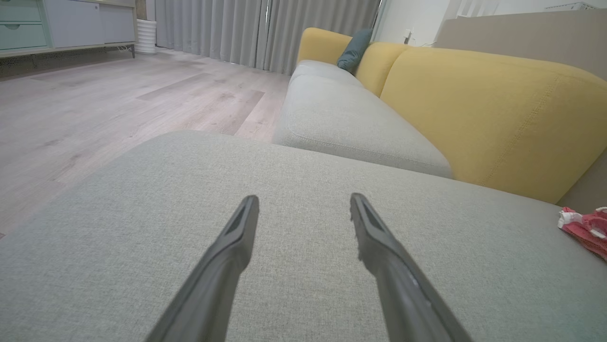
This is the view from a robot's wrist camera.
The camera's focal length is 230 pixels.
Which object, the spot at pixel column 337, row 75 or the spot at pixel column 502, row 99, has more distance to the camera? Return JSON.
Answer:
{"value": "spot at pixel column 337, row 75"}
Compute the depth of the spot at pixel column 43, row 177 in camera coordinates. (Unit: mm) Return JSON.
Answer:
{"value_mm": 742}
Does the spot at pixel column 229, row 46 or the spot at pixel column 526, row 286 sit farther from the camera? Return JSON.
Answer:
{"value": "spot at pixel column 229, row 46"}
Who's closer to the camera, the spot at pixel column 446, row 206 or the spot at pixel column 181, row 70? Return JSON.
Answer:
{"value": "spot at pixel column 446, row 206"}
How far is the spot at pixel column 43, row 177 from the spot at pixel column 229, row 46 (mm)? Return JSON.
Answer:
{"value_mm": 3276}
